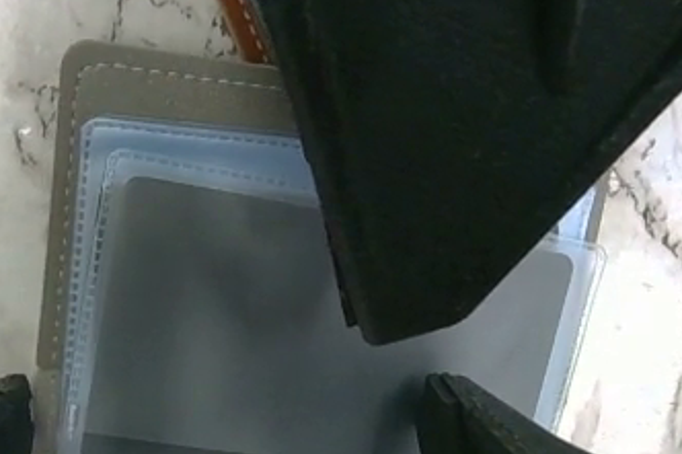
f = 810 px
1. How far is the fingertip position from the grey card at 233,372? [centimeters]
It measures 0.5 cm.
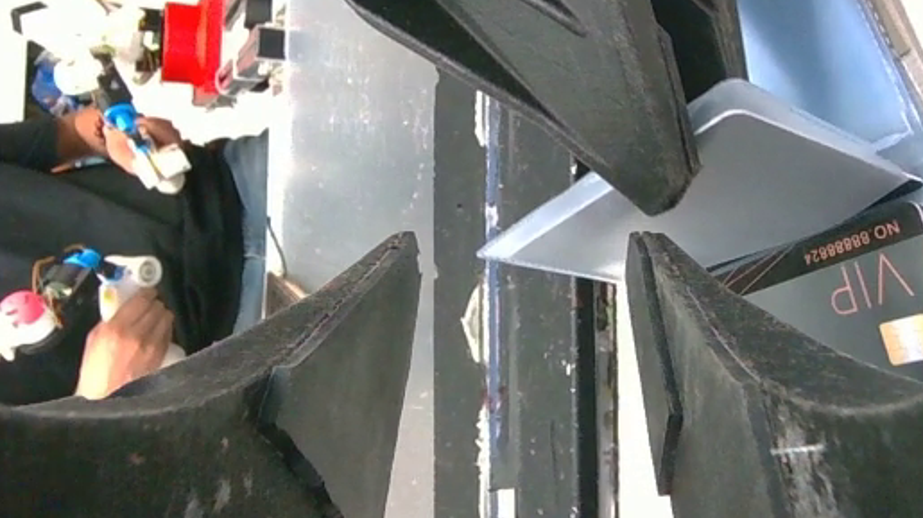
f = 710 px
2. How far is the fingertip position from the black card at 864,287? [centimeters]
It measures 7.2 cm.
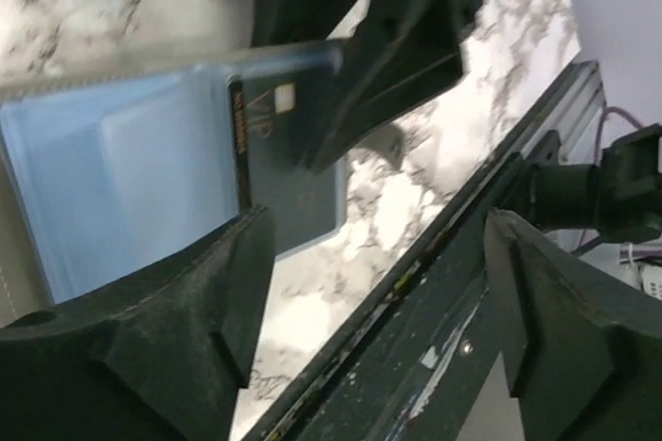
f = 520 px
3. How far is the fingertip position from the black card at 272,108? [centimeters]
It measures 8.8 cm.
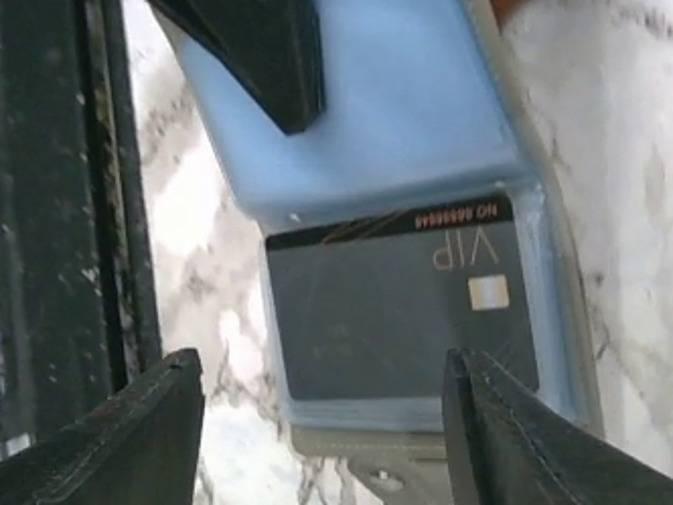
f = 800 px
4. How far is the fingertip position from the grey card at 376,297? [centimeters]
It measures 8.6 cm.
